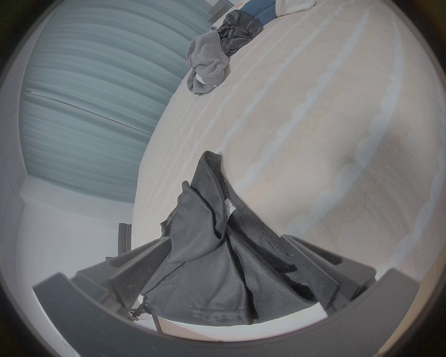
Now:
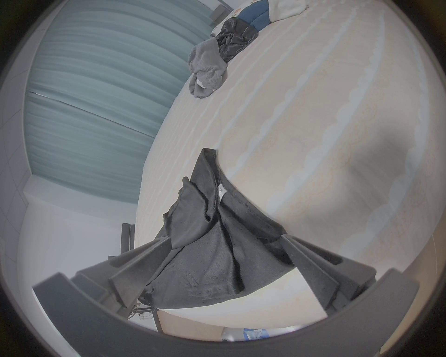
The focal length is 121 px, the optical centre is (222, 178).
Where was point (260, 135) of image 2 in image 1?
[278, 142]
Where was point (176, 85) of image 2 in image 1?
[173, 82]
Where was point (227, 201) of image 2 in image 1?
[236, 220]
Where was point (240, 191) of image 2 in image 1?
[253, 209]
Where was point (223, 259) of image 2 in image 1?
[234, 287]
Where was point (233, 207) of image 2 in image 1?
[244, 228]
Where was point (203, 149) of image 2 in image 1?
[206, 152]
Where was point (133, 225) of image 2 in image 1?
[130, 226]
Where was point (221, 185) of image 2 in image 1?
[228, 200]
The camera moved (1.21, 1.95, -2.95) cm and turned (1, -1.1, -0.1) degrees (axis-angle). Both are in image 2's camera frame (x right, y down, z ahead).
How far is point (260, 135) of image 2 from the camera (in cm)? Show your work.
Match in image 1: (278, 142)
Lens distortion: small
Without the rotation = (278, 142) rotated by (-1, 1.1, 0.1) degrees = (281, 144)
Disparity in x = 281 − 260 = 21 px
Pixels from centre = 281 − 222 = 59 px
Depth = (focal length × move right − pixels from centre × move ahead) ÷ disparity = (121 × 1.21 − 59 × (-2.95)) ÷ 21 = (146.41 − (-174.05)) ÷ 21 = 320.46 ÷ 21 = 15.3 cm
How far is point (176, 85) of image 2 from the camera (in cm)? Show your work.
Match in image 1: (173, 82)
Lens distortion: too large to triangulate
Depth by eye ≈ 109.7 cm
